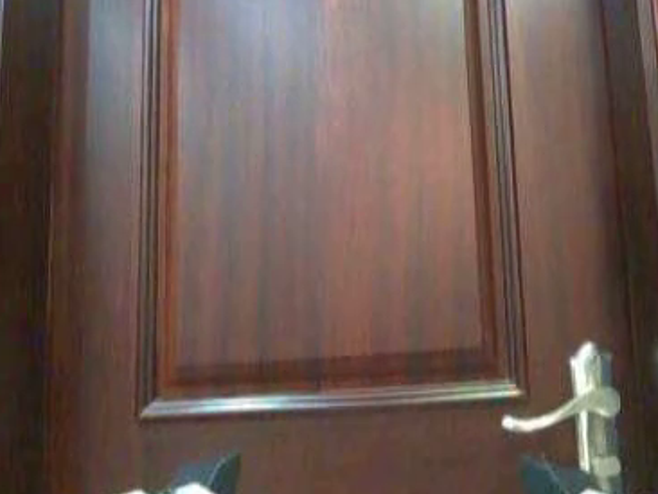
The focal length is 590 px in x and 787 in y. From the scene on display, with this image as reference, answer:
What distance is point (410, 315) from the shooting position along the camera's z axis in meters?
0.66

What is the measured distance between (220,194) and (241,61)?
129mm

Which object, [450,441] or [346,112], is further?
[346,112]

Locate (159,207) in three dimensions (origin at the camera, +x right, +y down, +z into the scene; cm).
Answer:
(-20.6, -3.6, 72.3)

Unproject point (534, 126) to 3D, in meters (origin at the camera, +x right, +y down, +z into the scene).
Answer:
(0.239, -0.104, 0.671)

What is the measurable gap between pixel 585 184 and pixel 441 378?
232 millimetres

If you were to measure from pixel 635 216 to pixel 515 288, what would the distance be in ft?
0.45

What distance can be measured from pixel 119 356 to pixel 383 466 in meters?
0.33

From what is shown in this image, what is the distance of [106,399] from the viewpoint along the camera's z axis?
0.70 metres

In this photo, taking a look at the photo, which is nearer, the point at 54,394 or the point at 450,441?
the point at 450,441

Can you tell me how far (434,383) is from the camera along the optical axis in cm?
64.5

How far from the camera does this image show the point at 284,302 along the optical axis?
0.68 m

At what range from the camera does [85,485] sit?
0.68m

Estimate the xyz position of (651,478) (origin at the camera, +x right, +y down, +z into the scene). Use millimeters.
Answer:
(330, 178, 575)

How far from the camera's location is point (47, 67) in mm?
740

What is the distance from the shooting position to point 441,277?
0.66 metres

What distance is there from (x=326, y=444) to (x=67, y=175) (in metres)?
0.41

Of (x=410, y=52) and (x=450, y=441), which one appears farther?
(x=410, y=52)

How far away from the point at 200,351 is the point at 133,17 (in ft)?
1.11

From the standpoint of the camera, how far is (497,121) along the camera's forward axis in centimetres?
67.8

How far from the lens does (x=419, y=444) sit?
637 millimetres
